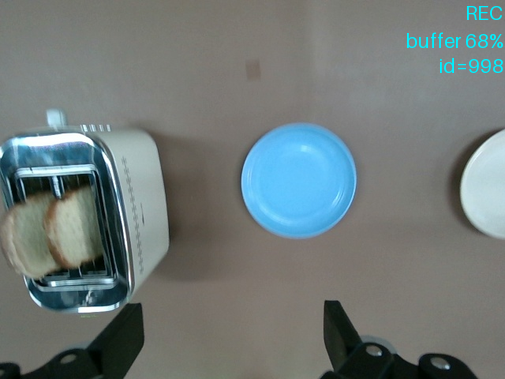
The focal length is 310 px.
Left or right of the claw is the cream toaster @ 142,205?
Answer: That's left.
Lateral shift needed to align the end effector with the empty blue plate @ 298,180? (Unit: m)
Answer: Roughly 0.087m to the right for the empty blue plate @ 298,180.
